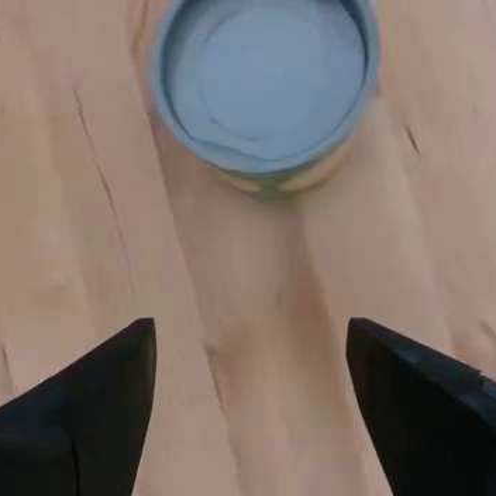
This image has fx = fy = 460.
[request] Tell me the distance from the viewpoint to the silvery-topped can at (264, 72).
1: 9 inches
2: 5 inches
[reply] 2
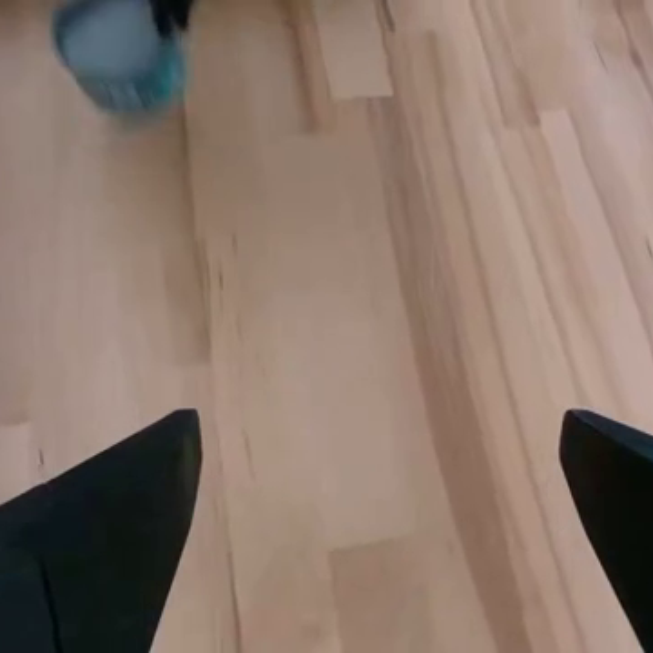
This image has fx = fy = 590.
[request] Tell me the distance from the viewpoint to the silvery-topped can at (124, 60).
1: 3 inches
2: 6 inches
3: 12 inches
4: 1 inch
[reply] 3
